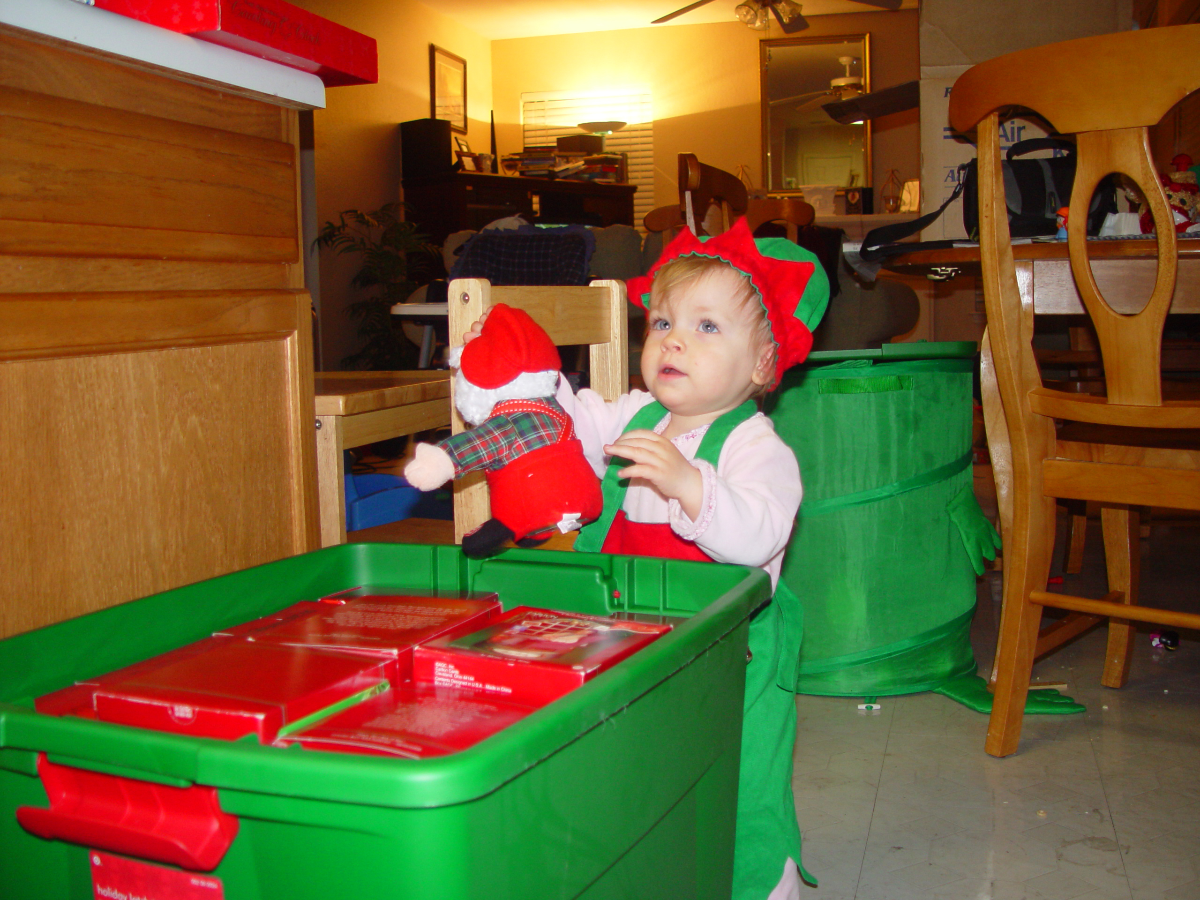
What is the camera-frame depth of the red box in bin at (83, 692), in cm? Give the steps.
Opposite edges: (34, 708), (233, 639)
Actual size parallel to the image plane ≈ 13.8 cm
Size in pixels = √((233 - 34)² + (708 - 639)²) = 211 px
Focal length ≈ 930 px
Depth = focal length × actual size / size in pixels = 930 × 13.8 / 211 = 60.8 cm
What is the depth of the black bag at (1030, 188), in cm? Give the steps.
Opposite edges: (963, 190), (1114, 184)
Actual size parallel to the image plane ≈ 27.7 cm
Size in pixels = √((1114 - 963)² + (190 - 184)²) = 151 px
Depth = focal length × actual size / size in pixels = 930 × 27.7 / 151 = 170.6 cm
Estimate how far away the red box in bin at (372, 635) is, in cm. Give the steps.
Opposite edges: (249, 629), (484, 626)
Actual size parallel to the image plane ≈ 18.2 cm
Size in pixels = √((484 - 249)² + (629 - 626)²) = 235 px
Depth = focal length × actual size / size in pixels = 930 × 18.2 / 235 = 72.0 cm
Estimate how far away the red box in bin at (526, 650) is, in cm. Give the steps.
Opposite edges: (413, 679), (671, 627)
Actual size parallel to the image plane ≈ 18.0 cm
Size in pixels = √((671 - 413)² + (679 - 627)²) = 263 px
Depth = focal length × actual size / size in pixels = 930 × 18.0 / 263 = 63.7 cm
